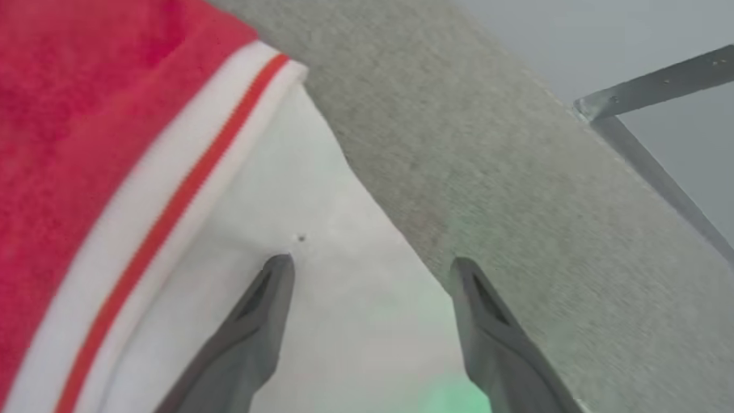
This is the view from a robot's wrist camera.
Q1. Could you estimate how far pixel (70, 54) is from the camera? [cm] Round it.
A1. 10 cm.

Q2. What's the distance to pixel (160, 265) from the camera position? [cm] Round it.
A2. 10 cm.

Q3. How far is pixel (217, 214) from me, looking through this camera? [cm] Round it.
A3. 11 cm.

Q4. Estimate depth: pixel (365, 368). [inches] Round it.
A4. 5 in.

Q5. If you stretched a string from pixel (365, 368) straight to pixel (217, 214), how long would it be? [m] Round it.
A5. 0.06 m.

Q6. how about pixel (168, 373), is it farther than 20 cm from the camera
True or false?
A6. False.

